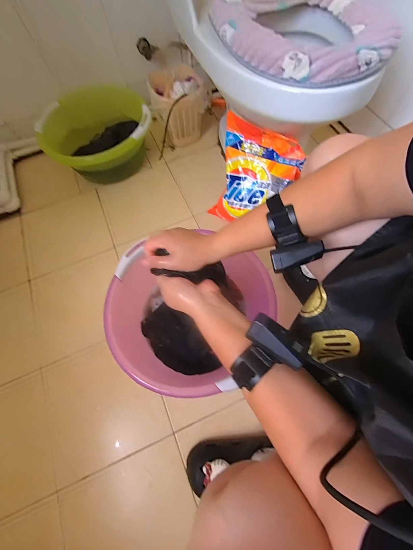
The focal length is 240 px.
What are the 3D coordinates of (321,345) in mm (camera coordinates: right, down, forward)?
(142, 87, 290)

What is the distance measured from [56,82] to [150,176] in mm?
519

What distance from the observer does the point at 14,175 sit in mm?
1008

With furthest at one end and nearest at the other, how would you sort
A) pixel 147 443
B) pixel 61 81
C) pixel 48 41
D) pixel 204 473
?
pixel 61 81 → pixel 48 41 → pixel 147 443 → pixel 204 473

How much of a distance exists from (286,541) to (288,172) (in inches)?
26.73

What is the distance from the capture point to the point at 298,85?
473 millimetres

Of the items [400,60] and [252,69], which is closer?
[252,69]

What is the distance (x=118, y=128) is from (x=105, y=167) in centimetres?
21.7

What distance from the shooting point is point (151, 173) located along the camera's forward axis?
3.222ft

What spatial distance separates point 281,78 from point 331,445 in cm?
62.3

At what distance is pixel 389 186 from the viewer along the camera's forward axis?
238 mm

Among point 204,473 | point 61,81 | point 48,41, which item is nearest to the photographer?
point 204,473

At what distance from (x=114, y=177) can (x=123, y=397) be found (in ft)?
2.700

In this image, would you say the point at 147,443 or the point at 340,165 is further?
the point at 147,443

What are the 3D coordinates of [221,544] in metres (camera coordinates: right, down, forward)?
(0.012, 0.223, 0.194)

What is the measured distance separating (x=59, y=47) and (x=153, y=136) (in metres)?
0.418

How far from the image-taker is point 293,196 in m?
0.319

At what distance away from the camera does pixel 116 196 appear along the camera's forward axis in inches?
37.30

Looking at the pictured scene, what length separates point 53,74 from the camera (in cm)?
92.2

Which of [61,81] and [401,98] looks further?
[61,81]

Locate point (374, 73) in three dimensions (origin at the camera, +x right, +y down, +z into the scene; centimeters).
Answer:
(33.0, -39.6, 46.3)

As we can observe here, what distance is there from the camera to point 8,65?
2.850ft

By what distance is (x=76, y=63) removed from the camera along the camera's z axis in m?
0.919
